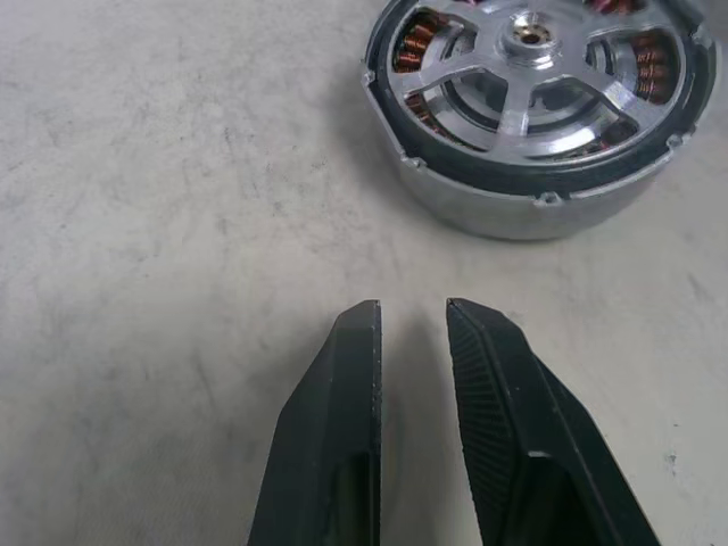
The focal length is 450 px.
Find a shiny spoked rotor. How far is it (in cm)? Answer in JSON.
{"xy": [530, 68], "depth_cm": 10.5}
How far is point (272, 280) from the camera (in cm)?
10.8
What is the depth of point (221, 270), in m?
0.108
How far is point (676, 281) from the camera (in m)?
0.115
